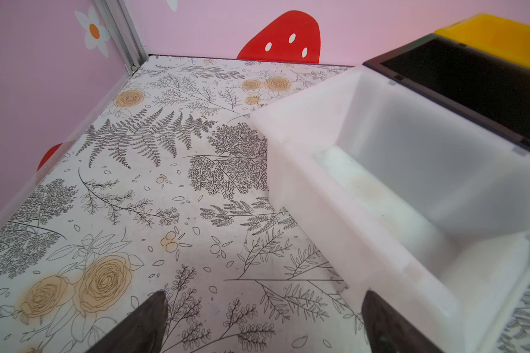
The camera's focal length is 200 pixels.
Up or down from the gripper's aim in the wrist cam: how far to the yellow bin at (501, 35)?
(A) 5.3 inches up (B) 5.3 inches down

A

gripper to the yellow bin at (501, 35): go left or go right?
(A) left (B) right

B

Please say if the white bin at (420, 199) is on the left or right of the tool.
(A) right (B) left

A

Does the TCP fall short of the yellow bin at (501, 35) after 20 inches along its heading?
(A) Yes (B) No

B

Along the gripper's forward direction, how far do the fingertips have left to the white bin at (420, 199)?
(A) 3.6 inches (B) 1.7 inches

A

